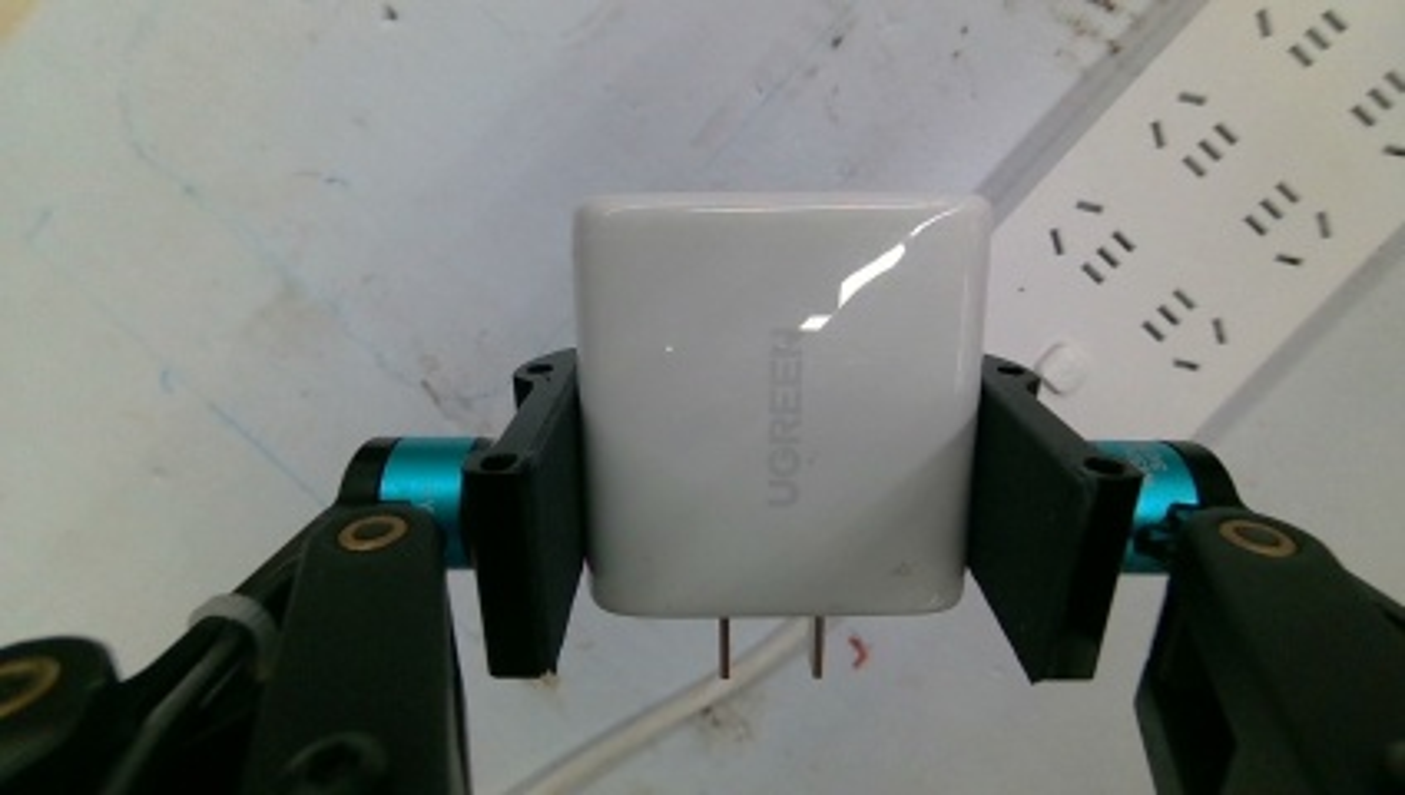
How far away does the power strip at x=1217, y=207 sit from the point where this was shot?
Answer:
8.2in.
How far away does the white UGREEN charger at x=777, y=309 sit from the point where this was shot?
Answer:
3.4in.
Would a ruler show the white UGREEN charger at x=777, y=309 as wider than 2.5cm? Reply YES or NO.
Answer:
YES.
